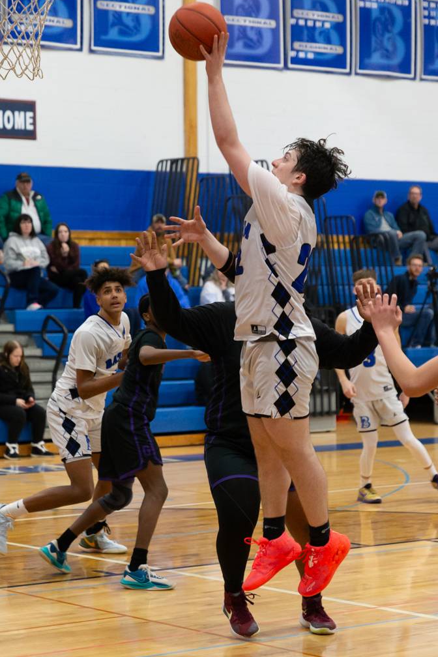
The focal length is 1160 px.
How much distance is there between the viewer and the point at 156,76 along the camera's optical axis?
51.4 feet

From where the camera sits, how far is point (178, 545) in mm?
7158

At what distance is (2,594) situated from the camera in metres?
5.87

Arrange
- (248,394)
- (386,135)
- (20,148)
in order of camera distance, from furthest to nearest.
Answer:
1. (386,135)
2. (20,148)
3. (248,394)

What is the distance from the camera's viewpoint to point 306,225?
461 cm

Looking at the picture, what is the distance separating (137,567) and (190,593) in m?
0.31

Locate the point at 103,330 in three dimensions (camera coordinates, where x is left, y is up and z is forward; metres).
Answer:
(0.65, -0.01, 6.58)

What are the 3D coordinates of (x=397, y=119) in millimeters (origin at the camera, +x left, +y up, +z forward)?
(-2748, 3209, 17728)

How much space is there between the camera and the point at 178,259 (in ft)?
46.7

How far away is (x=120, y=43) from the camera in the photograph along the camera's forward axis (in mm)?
15358

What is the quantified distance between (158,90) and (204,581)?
10625 mm

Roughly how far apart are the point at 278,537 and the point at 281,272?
1.10m

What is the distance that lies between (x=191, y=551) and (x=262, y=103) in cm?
1058

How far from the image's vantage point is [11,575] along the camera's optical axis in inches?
250

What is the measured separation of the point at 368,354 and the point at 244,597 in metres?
1.20

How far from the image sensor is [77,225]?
15.2m

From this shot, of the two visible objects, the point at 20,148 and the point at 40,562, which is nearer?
the point at 40,562

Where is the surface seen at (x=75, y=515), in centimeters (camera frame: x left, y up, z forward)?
(104, -136, 842)

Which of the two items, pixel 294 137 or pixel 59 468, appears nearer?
pixel 59 468

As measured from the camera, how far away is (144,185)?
617 inches

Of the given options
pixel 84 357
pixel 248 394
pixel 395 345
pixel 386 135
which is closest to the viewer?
pixel 395 345

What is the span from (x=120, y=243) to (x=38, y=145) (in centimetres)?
171

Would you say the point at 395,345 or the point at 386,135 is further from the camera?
the point at 386,135
